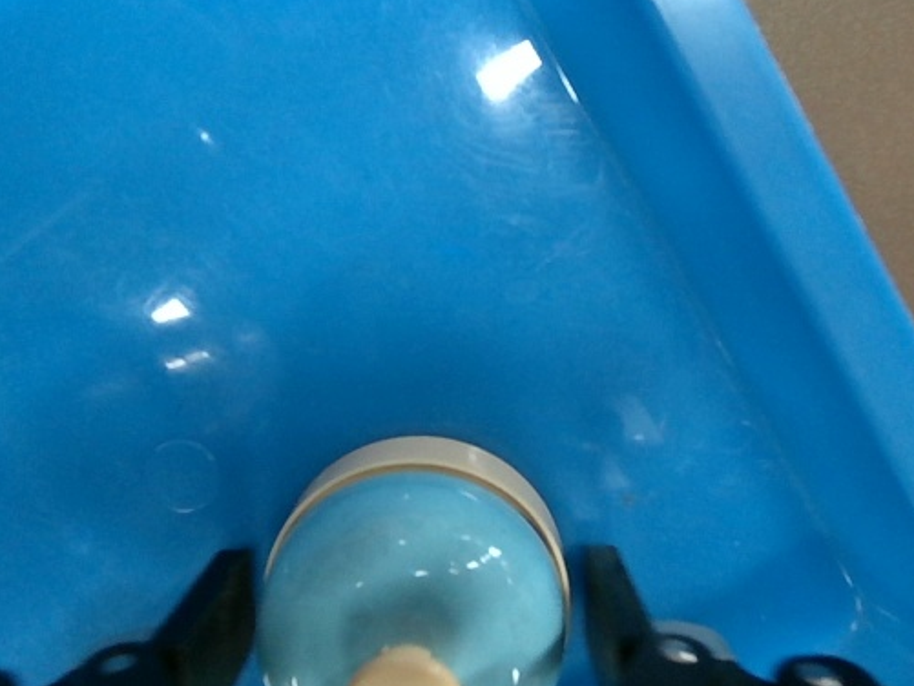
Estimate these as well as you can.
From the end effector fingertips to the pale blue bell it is 4.3 cm.
